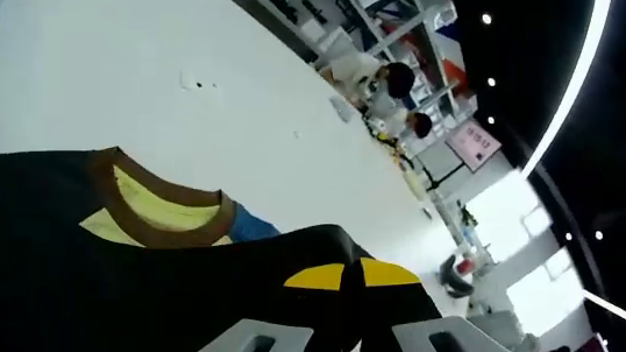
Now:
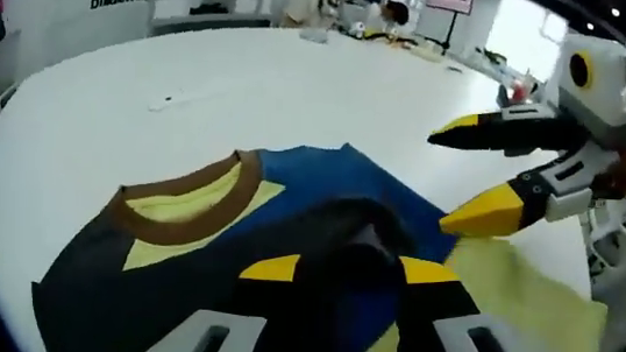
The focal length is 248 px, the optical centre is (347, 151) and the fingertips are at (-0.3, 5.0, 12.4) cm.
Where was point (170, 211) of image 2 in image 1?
[144, 207]
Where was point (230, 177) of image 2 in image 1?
[206, 213]
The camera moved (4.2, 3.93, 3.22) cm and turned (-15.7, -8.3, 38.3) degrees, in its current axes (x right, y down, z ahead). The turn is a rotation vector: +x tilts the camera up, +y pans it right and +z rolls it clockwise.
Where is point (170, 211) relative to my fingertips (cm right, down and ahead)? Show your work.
Same point in image 1: (144, 207)
Lens distortion: too large to triangulate
Estimated depth ≈ 14.3 cm
Right of the camera ≈ -12.9 cm
Down from the camera ≈ 4.4 cm
Offset = (right, down, depth) - fingertips = (-12.9, 4.4, 14.3) - (-0.3, 5.0, 12.4) = (-12.6, -0.6, 1.9) cm
If I closed now, would that point be between the fingertips? no
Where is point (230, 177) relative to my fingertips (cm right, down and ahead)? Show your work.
Same point in image 1: (206, 213)
Lens distortion: noticeable, but triangulation still works here
Without the rotation = (206, 213) rotated by (15.7, 8.3, -38.3) degrees = (294, 201)
Disparity in x = 294 - 230 = 64 px
Pixels from centre = 294 - 347 = -53 px
Depth = (focal length * move right - pixels from centre * move ahead) / disparity = (248 * 4.2 - (-53) * 3.22) / 64 = (1041.6 - (-170.66)) / 64 = 1212.26 / 64 = 18.9 cm
Right of the camera ≈ -9.7 cm
Down from the camera ≈ 2.1 cm
Offset = (right, down, depth) - fingertips = (-9.7, 2.1, 18.9) - (-0.3, 5.0, 12.4) = (-9.4, -2.9, 6.5) cm
If I closed now, would that point be between the fingertips? no
